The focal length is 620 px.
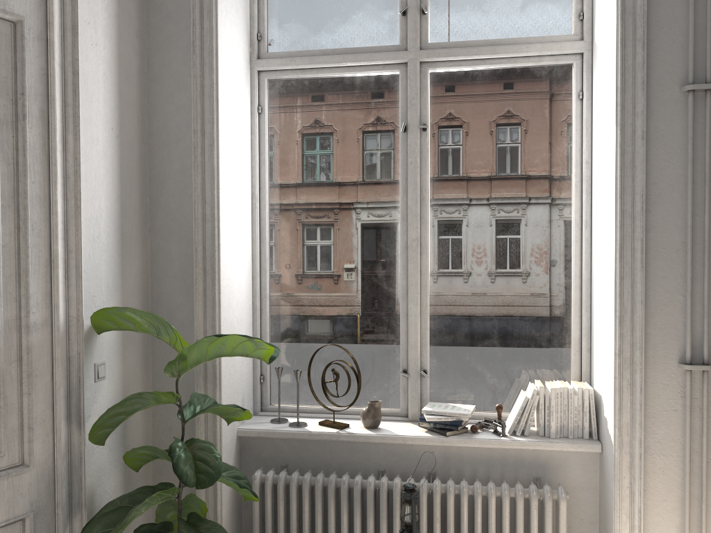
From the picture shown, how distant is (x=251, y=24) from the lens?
3.35 meters

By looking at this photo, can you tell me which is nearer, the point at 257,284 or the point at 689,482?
the point at 689,482

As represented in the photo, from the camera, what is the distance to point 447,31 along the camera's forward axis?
10.6 feet

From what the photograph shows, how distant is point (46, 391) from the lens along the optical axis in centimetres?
227

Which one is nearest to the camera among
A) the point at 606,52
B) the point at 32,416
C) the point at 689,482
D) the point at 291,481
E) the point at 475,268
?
the point at 32,416

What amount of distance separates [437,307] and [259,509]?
1.36 metres

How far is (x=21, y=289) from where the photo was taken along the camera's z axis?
221 cm

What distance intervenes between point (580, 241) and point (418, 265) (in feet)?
2.72

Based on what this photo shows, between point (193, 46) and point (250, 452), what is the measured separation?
2.04 metres

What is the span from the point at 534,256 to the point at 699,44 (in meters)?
1.18

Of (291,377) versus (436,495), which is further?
(291,377)

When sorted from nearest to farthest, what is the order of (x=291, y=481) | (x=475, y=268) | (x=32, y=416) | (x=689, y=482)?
(x=32, y=416) → (x=689, y=482) → (x=291, y=481) → (x=475, y=268)

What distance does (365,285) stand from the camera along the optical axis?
131 inches

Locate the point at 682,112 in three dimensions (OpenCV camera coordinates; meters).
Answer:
(1.38, -0.67, 2.59)

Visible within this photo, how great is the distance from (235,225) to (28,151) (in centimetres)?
110

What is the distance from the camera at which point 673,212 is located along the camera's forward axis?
8.54 ft

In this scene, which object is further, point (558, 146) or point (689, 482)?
point (558, 146)

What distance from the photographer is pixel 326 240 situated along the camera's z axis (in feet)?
11.0

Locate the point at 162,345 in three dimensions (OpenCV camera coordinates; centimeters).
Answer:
(-94, 36, 299)

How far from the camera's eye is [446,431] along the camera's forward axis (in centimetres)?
301

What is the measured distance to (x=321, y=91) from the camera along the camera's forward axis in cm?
335

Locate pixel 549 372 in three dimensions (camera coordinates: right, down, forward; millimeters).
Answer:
(1007, 522, 3196)

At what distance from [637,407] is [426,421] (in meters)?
0.97
